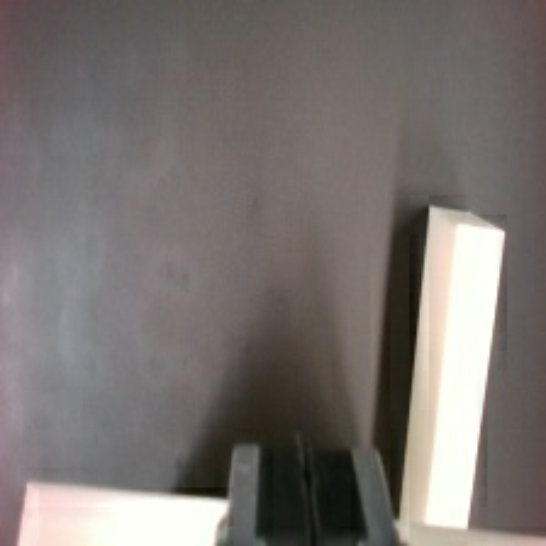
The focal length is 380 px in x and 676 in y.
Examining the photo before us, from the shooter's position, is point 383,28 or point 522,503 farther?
point 522,503

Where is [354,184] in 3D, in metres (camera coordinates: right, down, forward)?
(0.038, -0.023, 0.188)

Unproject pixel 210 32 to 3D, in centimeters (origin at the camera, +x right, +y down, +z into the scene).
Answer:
(-3.1, -6.1, 17.9)

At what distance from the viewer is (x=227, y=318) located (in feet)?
0.64

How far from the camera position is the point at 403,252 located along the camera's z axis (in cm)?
19.3

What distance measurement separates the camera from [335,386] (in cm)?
20.2

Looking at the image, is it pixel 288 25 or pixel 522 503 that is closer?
pixel 288 25

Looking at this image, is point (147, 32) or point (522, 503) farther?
point (522, 503)

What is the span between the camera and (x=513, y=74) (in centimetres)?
18.3

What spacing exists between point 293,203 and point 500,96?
10.3cm

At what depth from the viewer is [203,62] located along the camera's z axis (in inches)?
7.10

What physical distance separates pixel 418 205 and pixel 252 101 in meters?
0.09

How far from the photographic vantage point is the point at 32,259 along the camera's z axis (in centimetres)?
19.1

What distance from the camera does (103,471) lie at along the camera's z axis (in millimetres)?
206

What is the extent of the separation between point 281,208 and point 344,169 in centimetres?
3.3

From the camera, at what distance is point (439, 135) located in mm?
186

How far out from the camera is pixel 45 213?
188 mm

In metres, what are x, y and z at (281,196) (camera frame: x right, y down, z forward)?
(0.002, -0.020, 0.189)

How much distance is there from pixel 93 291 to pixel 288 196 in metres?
0.10

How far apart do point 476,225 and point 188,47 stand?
0.444ft

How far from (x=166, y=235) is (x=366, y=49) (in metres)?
0.11
